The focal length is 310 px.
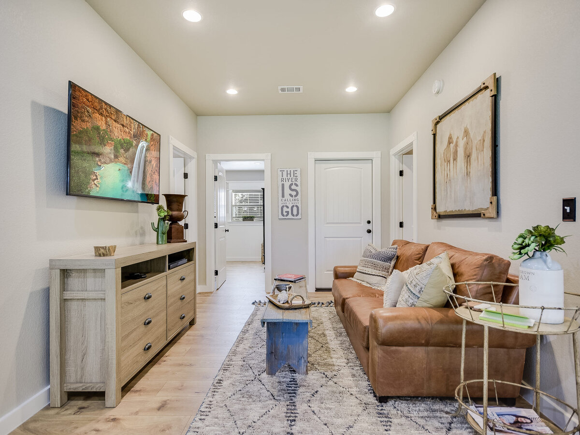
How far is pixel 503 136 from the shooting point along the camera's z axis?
1987 mm

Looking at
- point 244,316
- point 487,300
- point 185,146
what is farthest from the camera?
point 185,146

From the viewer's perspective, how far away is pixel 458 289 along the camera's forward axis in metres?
1.93

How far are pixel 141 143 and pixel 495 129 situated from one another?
2.77 metres

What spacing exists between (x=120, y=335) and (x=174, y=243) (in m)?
1.16

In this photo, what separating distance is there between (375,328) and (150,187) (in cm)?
234

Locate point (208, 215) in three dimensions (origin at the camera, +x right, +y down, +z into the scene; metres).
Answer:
(-1.18, -0.03, 4.43)

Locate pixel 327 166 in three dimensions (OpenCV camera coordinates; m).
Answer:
(0.55, -0.75, 4.51)

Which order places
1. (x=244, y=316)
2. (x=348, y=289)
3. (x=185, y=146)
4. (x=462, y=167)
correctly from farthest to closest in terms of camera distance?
(x=185, y=146), (x=244, y=316), (x=348, y=289), (x=462, y=167)

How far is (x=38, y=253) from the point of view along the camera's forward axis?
68.7 inches

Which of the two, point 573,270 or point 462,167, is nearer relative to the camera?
point 573,270

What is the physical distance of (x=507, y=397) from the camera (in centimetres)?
171

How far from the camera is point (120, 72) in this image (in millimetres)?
2555

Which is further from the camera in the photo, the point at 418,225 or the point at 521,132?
the point at 418,225

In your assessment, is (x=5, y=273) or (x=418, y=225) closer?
(x=5, y=273)

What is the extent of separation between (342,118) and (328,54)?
167cm

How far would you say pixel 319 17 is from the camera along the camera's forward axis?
91.5 inches

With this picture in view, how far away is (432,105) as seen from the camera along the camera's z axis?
9.86 feet

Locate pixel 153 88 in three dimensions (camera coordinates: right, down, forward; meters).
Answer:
(-1.39, -1.32, 3.13)

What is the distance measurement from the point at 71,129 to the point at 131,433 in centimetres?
175

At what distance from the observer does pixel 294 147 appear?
4465mm

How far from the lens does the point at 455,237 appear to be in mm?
2611

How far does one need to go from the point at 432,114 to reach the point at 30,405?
3724 millimetres
